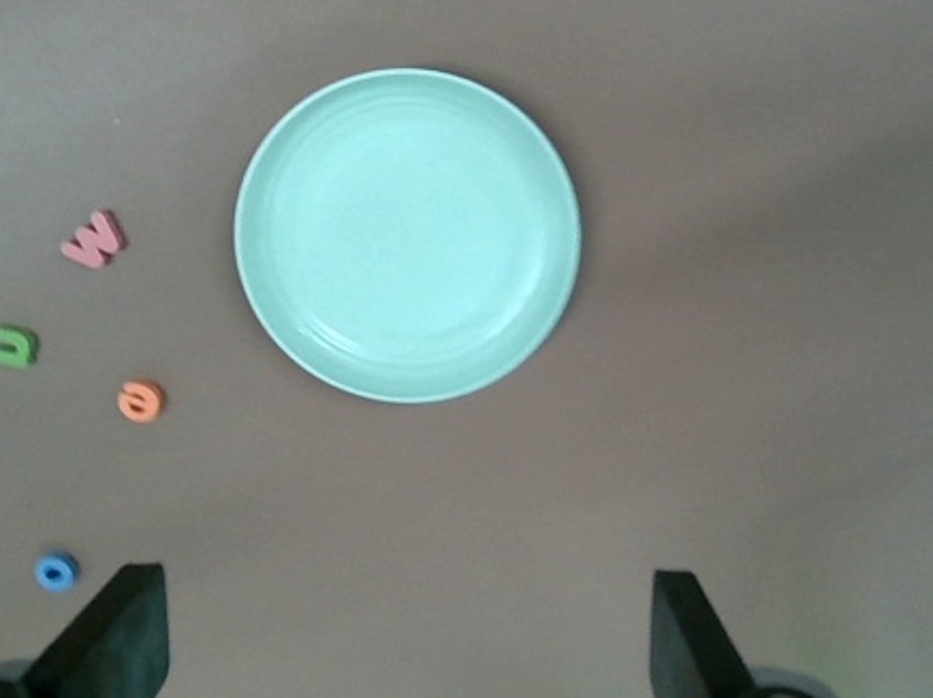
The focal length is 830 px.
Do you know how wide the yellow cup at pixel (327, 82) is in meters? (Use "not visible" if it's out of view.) not visible
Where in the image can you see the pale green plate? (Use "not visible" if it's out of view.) (408, 233)
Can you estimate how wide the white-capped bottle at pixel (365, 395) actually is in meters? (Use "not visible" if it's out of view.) not visible
